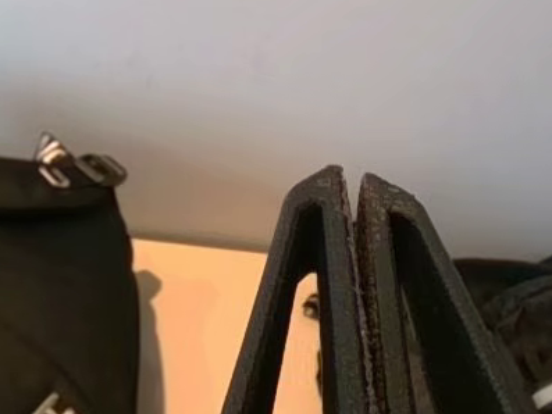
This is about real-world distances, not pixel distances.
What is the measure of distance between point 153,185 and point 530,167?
12.59 inches

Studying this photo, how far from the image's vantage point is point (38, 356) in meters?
0.526

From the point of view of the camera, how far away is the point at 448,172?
0.734 m

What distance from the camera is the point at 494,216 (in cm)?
76.0

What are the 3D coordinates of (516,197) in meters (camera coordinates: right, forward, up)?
(0.197, 0.742, 0.007)

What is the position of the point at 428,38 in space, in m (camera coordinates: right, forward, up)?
(0.109, 0.651, 0.121)

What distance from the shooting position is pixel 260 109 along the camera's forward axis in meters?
0.721

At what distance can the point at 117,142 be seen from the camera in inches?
30.26

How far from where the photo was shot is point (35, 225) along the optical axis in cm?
62.4

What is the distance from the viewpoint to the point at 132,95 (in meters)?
0.730

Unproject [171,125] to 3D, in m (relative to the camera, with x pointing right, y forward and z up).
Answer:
(-0.086, 0.747, 0.067)

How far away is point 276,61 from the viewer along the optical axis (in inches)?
27.03

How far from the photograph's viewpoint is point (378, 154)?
73.1 centimetres
